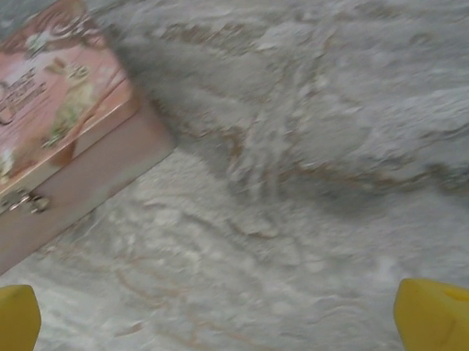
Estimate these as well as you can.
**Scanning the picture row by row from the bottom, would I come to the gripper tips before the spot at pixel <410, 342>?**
No.

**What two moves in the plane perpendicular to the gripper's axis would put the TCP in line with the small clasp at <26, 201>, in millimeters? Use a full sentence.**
To line the gripper up with the small clasp at <26, 201> in its own frame, it should move 148 millimeters left and 77 millimeters down.

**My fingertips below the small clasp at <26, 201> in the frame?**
Yes.

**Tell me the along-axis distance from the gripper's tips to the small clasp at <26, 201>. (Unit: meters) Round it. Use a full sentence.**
The remaining forward travel before the fingers are even with the small clasp at <26, 201> is 0.17 meters.

